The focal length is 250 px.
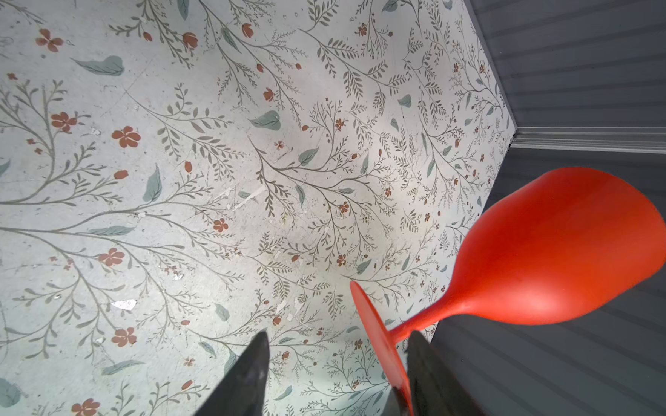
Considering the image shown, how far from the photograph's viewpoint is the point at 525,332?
0.545 m

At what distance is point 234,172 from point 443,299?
0.219 m

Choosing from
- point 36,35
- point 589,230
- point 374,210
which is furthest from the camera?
point 374,210

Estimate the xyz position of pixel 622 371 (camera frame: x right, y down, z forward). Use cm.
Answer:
(50.6, 26.6, 43.8)

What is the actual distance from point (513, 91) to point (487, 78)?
139 mm

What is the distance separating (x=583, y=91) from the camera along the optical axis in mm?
506

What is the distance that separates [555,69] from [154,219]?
2.349 ft

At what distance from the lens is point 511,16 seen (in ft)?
1.470

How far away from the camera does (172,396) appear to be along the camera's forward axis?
10.91 inches

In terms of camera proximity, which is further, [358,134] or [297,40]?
[358,134]

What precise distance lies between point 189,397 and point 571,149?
2.877 feet

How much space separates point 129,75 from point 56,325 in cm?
19.7

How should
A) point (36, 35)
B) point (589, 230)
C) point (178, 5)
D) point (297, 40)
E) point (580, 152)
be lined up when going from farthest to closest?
point (580, 152) > point (297, 40) > point (178, 5) > point (36, 35) > point (589, 230)

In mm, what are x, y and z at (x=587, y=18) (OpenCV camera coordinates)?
(412, -287, 395)

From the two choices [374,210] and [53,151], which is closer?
[53,151]

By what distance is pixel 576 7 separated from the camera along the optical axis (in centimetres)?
39.0

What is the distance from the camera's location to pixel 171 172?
232mm

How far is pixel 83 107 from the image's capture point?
0.191 metres

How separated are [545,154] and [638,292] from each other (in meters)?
0.335

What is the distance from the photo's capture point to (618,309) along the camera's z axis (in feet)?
1.529

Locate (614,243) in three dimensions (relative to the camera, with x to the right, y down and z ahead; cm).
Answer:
(15.3, 1.8, 13.5)

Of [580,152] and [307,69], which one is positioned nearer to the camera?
[307,69]

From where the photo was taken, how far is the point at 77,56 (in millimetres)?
184
